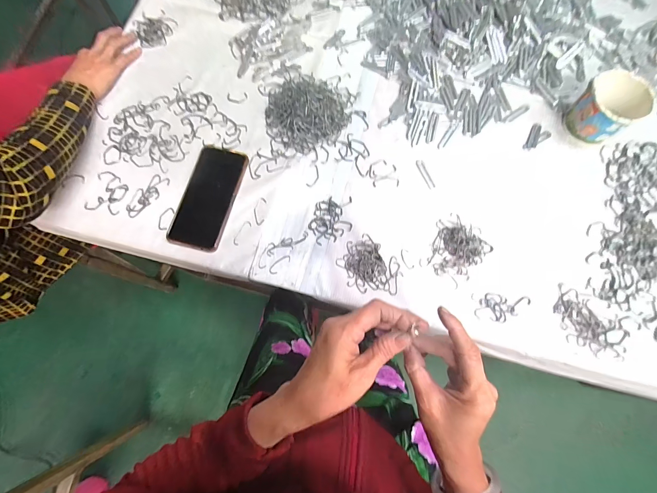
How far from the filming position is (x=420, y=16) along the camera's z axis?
0.58 m

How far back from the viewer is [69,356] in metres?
1.19

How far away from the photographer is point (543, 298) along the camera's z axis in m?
0.46

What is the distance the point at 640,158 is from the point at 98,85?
36.80 inches

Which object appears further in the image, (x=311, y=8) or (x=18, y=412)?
(x=18, y=412)

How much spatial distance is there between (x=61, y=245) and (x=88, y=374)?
2.839 feet

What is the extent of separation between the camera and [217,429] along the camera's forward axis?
0.27 metres

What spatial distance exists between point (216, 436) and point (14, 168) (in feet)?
1.32

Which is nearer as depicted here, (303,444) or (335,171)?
(303,444)

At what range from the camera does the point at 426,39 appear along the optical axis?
0.57m

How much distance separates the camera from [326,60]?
0.56 meters

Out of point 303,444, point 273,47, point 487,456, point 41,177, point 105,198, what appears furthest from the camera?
point 487,456

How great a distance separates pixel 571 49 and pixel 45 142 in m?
0.86

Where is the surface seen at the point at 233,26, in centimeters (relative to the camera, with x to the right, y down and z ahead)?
(-18.0, -41.7, 58.0)

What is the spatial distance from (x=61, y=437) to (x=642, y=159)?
181.9 cm

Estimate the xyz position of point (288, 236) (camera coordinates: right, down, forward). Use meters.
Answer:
(-0.062, -0.016, 0.475)

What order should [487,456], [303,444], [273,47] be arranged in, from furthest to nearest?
[487,456]
[273,47]
[303,444]

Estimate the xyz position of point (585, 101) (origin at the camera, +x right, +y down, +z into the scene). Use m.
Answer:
(0.414, -0.234, 0.493)

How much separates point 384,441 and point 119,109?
0.66 metres

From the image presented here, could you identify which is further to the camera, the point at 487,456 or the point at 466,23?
the point at 487,456

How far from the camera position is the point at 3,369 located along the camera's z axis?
115.9 centimetres

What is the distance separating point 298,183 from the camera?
0.50 meters

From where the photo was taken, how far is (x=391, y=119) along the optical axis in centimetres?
53.2
